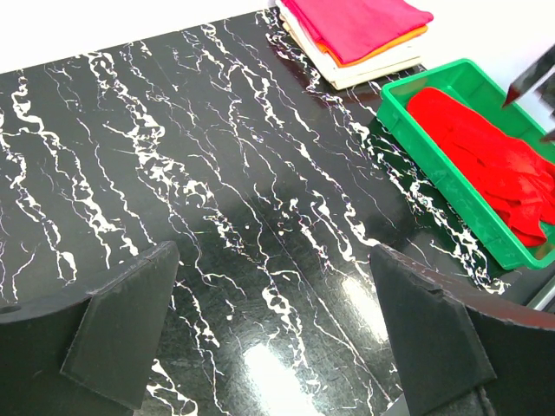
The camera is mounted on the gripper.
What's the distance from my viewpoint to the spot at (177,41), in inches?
24.5

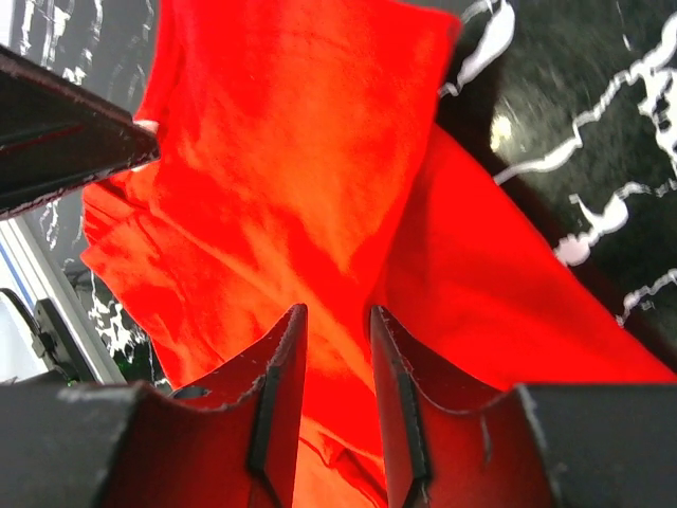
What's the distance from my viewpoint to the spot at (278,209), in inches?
7.5

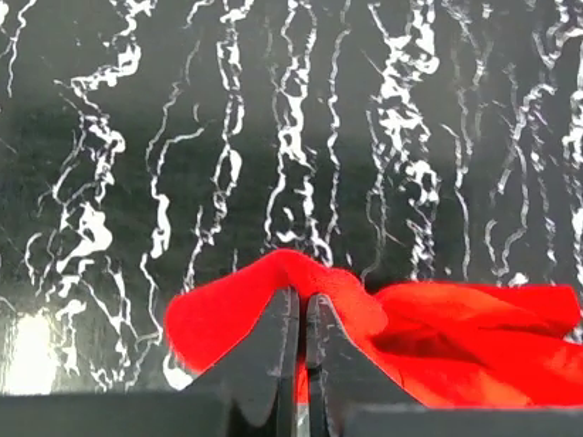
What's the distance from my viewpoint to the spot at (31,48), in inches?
18.2

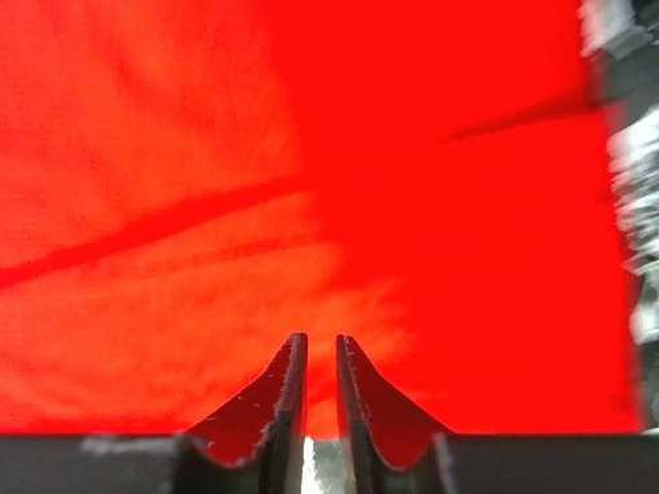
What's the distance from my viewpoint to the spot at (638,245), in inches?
7.0

